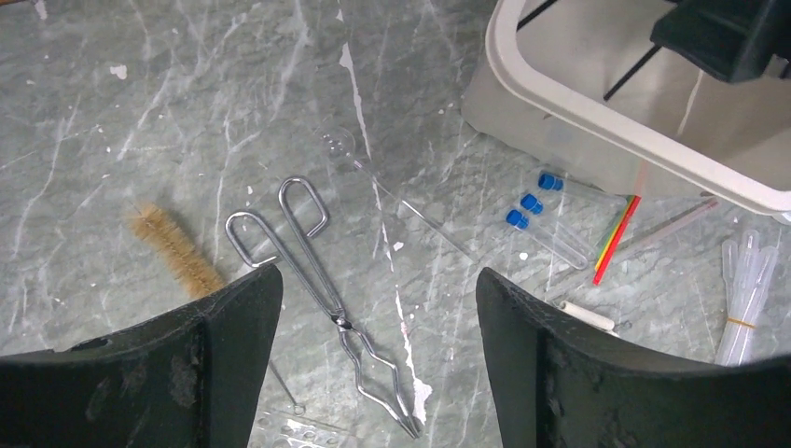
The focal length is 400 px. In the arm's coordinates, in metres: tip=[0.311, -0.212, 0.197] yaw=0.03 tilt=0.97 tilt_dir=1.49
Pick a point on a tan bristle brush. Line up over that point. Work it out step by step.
Tan bristle brush: pixel (155, 228)
Spot straight below the gripper: (350, 264)
Offset right in the picture ≈ -0.144 m
Offset up in the picture ≈ 0.026 m
Picture right, in the arm's axes = (cos(yaw), sin(yaw)) = (cos(0.03), sin(0.03)) = (1.000, 0.030)
Picture up, in the arm's axes = (-sin(yaw), cos(yaw)) = (-0.030, 1.000)
Move = offset right * picture right + offset up * picture up = -0.144 * (1.000, 0.030) + 0.026 * (-0.030, 1.000) = (-0.145, 0.022) m
Target = tip + move = (0.311, -0.212) + (-0.145, 0.022) = (0.166, -0.190) m
Length of the move = sqrt((-0.145)^2 + 0.022^2) = 0.147 m
Lined up before moving (within 0.02 m)? 0.147 >= 0.02, so no
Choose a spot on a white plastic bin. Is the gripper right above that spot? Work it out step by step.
White plastic bin: pixel (608, 137)
Spot straight below the gripper: (350, 264)
Offset right in the picture ≈ 0.131 m
Offset up in the picture ≈ 0.072 m
Picture right, in the arm's axes = (cos(yaw), sin(yaw)) = (cos(0.03), sin(0.03)) = (1.000, 0.030)
Picture up, in the arm's axes = (-sin(yaw), cos(yaw)) = (-0.030, 1.000)
Move = offset right * picture right + offset up * picture up = 0.131 * (1.000, 0.030) + 0.072 * (-0.030, 1.000) = (0.129, 0.076) m
Target = tip + move = (0.311, -0.212) + (0.129, 0.076) = (0.440, -0.136) m
Length of the move = sqrt(0.129^2 + 0.076^2) = 0.150 m
Lined up (within 0.02 m)? 0.150 >= 0.02, so no
